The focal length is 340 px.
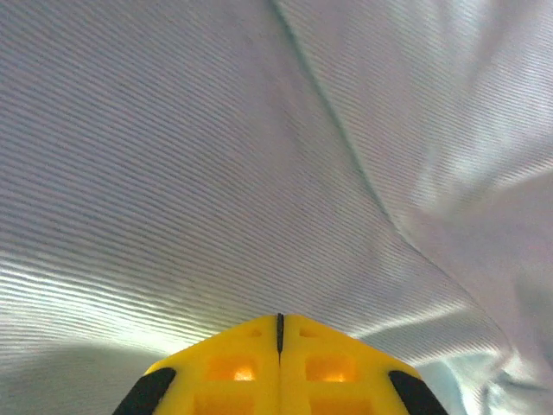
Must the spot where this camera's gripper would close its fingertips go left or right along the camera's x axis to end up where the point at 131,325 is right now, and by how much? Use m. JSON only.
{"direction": "left", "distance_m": 0.042}

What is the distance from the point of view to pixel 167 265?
96 mm

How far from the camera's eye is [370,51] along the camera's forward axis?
112 millimetres

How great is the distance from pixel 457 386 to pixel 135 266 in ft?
0.559

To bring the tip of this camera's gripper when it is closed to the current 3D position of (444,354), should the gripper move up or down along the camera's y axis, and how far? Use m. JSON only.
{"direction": "down", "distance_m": 0.036}

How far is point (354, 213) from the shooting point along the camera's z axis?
0.415ft

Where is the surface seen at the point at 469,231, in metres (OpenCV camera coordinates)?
(0.091, 0.011, 0.158)

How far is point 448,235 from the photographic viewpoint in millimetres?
151

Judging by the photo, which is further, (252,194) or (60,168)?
(252,194)

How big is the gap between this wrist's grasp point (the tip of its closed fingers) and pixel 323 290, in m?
0.035

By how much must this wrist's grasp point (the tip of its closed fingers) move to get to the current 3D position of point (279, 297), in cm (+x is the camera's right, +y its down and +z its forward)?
(0.0, 0.2, 2.4)

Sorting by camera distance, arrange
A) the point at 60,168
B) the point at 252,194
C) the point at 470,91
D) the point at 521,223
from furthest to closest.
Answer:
1. the point at 521,223
2. the point at 470,91
3. the point at 252,194
4. the point at 60,168

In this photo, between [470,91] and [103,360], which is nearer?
[103,360]

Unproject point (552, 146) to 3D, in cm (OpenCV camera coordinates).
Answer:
(12.7, -2.8, 15.5)

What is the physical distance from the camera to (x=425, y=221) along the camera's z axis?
0.142 meters

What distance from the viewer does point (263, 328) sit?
81mm

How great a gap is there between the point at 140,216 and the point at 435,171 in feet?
0.373

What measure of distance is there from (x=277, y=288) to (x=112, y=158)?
0.220 ft

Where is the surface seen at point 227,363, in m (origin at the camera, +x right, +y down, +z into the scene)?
(-0.010, 0.033, 0.070)

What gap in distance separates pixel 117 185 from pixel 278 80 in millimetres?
54

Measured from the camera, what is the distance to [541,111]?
0.488 feet

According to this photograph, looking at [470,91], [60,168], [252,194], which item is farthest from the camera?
[470,91]

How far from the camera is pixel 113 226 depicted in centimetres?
8.7

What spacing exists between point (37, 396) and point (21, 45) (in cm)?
8.9

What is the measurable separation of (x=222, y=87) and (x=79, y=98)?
0.035m

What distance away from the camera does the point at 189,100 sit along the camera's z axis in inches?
3.54
